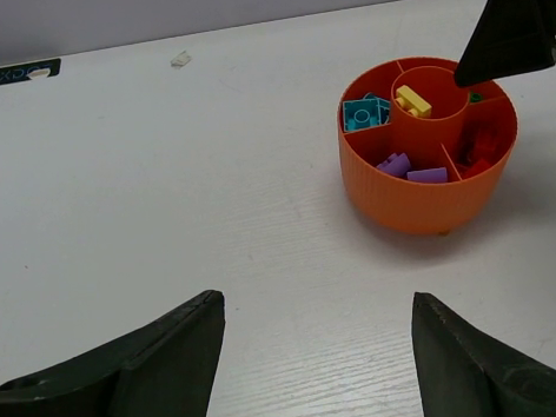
- Relative to the gripper, how far over to the left or right is the ridged red-orange bowl located at [424, 203]?
- Right by 7.8 cm.
- Determine if the end effector, advanced 7 cm along its pointing direction, would still be short of the ridged red-orange bowl located at [424, 203].
- Yes.
